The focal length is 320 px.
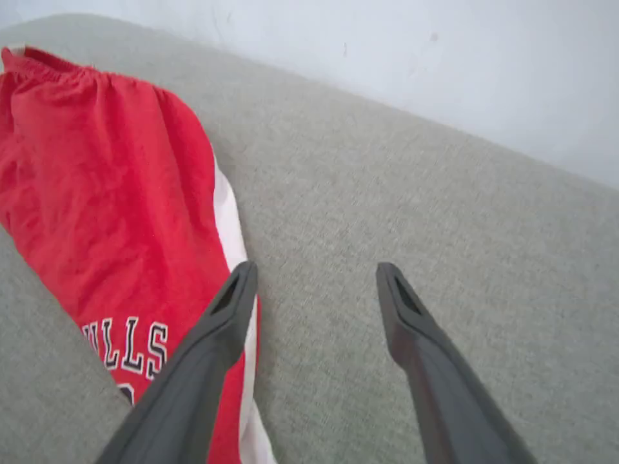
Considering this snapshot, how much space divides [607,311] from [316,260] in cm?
19.7

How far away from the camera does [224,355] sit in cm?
8.2

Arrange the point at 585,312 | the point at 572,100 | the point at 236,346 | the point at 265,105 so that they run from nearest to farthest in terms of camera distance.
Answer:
the point at 236,346 < the point at 585,312 < the point at 265,105 < the point at 572,100

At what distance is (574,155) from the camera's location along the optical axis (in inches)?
15.92

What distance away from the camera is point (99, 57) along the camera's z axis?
393 millimetres

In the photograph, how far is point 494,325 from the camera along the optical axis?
0.618 feet

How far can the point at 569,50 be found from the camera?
1.108 ft

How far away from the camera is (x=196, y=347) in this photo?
3.03 inches

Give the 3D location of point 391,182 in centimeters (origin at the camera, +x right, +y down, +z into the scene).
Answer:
(6.9, -4.2, 26.6)

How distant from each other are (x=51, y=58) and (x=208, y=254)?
0.241 meters

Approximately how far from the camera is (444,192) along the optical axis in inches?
10.36

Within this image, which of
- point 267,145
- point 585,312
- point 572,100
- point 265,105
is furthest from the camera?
point 572,100

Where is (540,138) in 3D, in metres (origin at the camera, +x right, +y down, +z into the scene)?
(0.312, -0.127, 0.416)

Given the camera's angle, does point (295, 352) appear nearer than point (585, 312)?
Yes

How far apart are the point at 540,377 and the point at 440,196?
14.3 centimetres

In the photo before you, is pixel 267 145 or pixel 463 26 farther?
pixel 463 26

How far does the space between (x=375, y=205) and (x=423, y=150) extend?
0.104m

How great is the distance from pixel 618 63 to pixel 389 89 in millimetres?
275

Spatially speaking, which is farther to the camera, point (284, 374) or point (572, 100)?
point (572, 100)

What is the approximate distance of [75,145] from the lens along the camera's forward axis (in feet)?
0.708

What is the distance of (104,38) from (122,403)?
0.495m

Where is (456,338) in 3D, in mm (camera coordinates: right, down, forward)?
(85, 62, 182)

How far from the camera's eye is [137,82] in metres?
0.243
